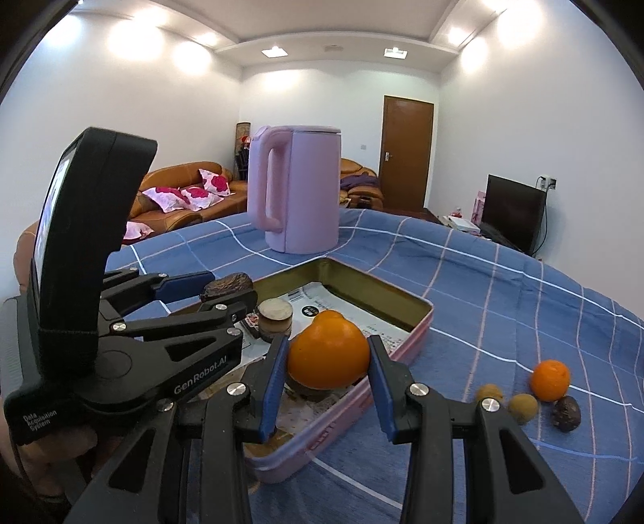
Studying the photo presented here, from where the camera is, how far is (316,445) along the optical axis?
121 mm

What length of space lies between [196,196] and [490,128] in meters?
3.073

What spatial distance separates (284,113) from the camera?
361.6cm

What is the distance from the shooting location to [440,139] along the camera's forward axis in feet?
10.830

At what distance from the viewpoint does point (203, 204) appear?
219.1 cm

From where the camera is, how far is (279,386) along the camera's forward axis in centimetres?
9.0

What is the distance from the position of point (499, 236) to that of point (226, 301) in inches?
77.40

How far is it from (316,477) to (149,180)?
2748 mm

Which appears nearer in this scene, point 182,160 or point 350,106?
point 182,160

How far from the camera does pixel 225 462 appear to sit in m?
0.044

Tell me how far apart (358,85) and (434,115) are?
4.643ft

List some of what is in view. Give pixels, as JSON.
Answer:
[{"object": "pink rectangular tin", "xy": [414, 323]}]

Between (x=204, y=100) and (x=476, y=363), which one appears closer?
(x=476, y=363)

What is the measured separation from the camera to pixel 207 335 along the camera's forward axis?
0.103m

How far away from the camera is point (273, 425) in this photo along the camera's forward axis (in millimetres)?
71

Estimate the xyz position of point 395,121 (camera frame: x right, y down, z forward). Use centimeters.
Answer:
(119.3, -263.3, 347.6)

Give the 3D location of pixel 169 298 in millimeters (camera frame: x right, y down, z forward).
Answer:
(-112, 15, 154)

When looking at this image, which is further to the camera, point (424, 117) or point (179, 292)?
point (424, 117)
